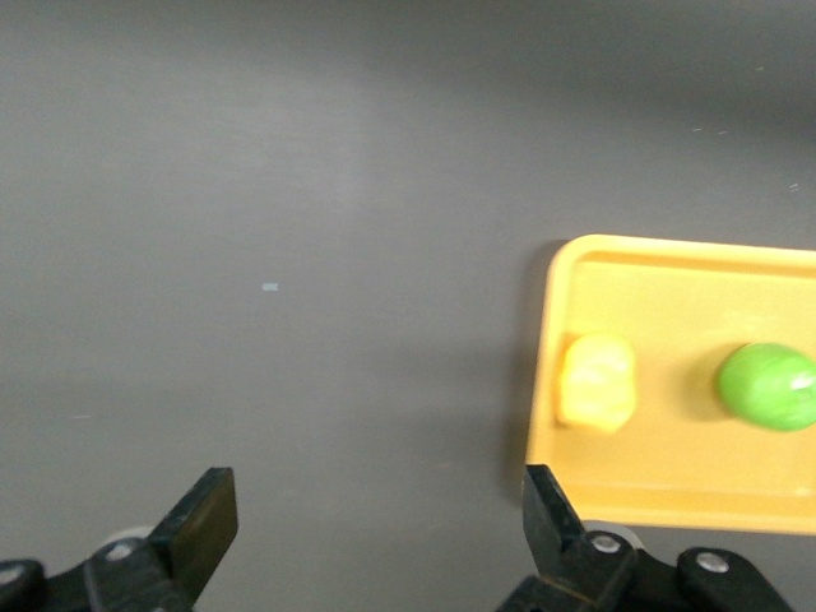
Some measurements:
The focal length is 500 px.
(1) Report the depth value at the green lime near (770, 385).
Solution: About 41.4 cm from the camera.
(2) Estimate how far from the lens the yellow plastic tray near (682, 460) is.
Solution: 47.7 cm or so.
